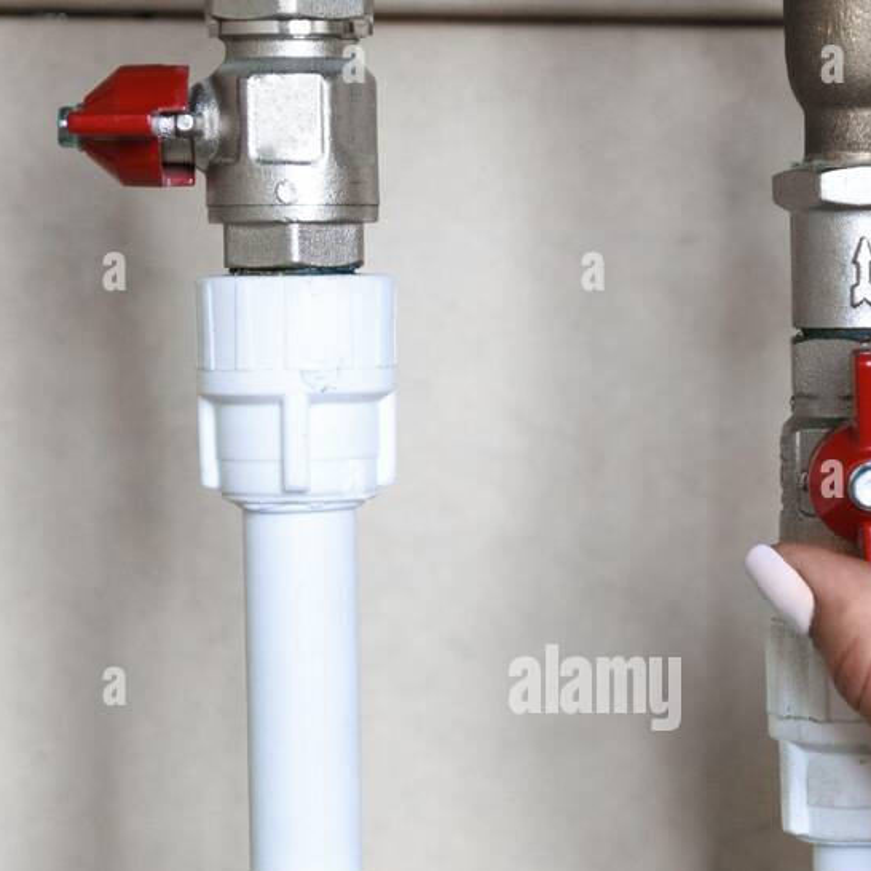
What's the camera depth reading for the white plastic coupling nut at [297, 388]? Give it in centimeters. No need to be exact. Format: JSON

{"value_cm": 58}

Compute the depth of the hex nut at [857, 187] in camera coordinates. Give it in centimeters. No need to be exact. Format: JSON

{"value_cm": 59}

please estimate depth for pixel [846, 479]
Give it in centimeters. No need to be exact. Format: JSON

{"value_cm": 58}

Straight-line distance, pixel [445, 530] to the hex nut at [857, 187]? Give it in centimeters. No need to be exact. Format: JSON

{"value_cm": 15}

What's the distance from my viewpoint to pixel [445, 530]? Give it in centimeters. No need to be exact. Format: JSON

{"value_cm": 70}

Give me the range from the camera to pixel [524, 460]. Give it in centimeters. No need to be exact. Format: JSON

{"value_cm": 70}

